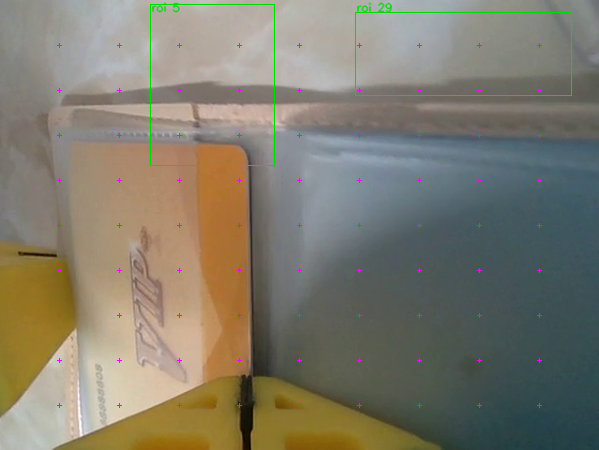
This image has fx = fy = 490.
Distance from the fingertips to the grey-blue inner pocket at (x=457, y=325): 42 mm.
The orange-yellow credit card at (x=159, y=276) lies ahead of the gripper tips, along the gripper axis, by 20 mm.
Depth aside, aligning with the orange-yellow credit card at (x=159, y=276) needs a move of 19 mm to the left and 16 mm up.
